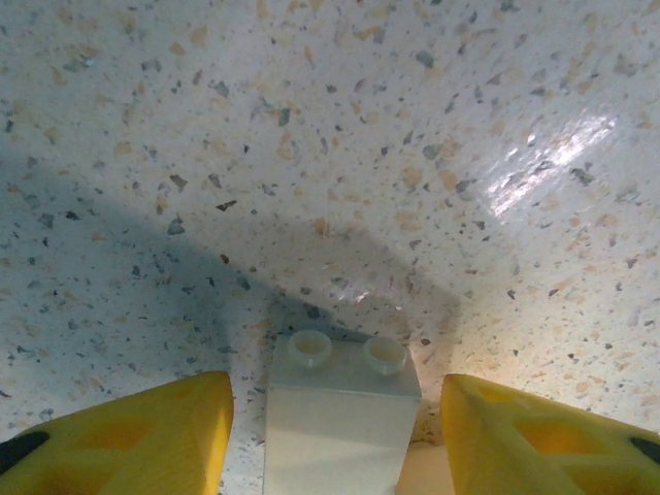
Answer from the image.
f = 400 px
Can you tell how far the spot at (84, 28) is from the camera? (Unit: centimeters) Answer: 6.6
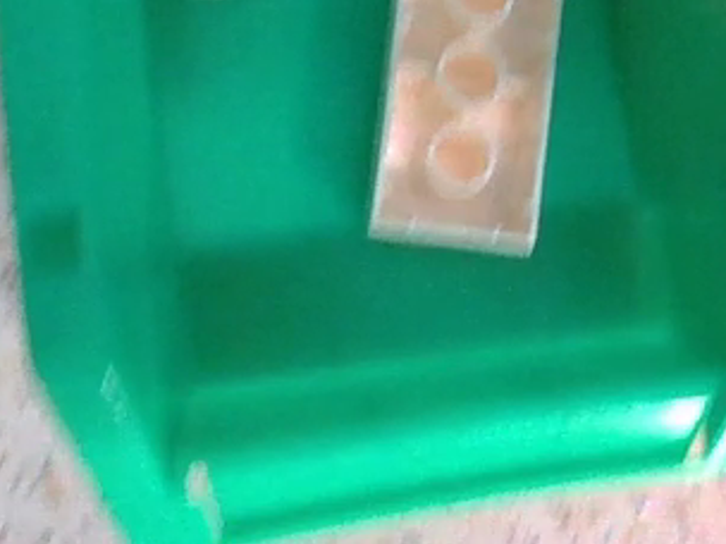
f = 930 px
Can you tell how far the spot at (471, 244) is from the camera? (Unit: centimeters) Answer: 18.3
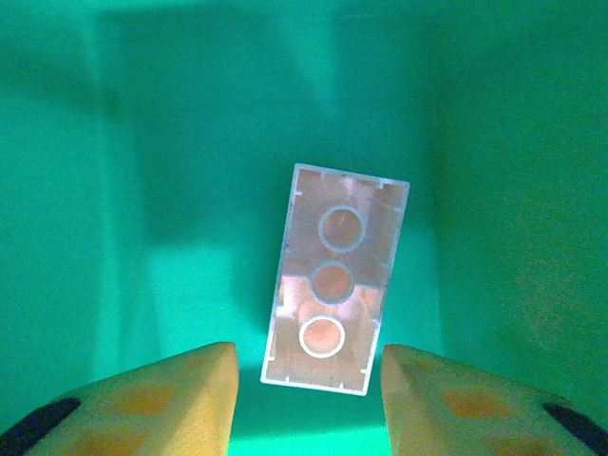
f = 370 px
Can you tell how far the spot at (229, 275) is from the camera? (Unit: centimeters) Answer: 12.3
